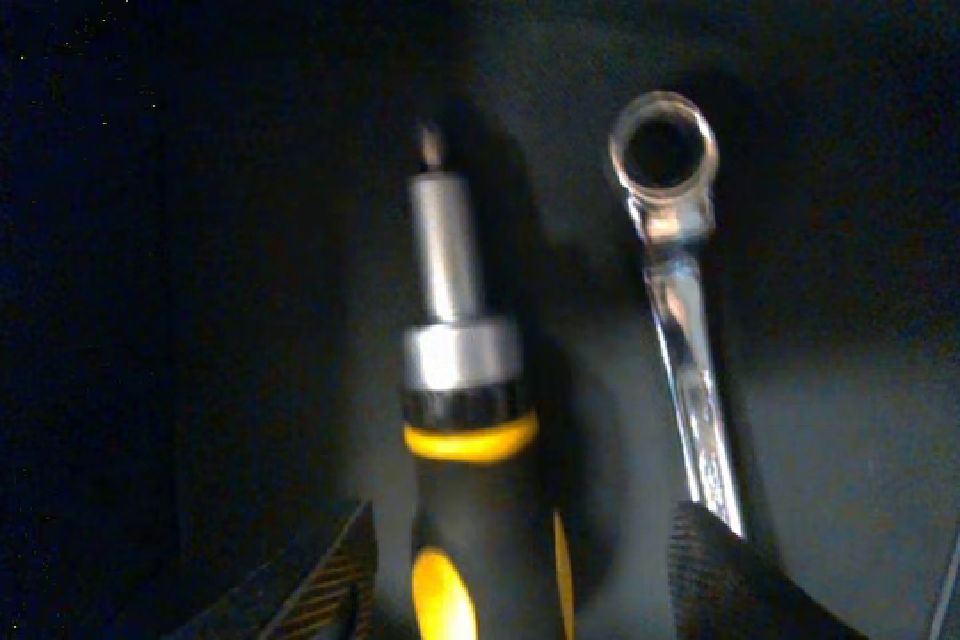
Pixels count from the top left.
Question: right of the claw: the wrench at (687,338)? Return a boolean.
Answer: true

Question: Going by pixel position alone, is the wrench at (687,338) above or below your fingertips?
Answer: above

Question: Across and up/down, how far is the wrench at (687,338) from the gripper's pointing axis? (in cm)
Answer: 3.3 to the right / 2.0 up

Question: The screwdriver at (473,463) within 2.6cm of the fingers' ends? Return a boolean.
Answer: true

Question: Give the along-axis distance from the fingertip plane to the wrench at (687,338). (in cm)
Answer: 3.0

